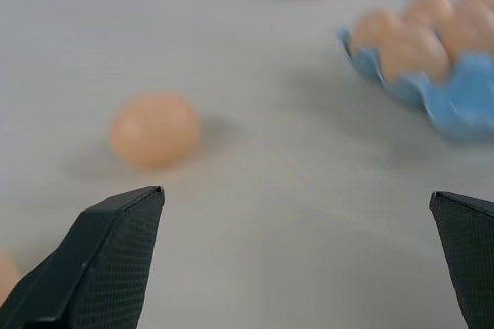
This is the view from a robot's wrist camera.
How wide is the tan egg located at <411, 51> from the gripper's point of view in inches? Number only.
1.5

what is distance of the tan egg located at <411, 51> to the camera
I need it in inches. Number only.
9.3

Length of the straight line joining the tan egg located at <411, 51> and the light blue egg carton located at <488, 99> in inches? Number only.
2.0

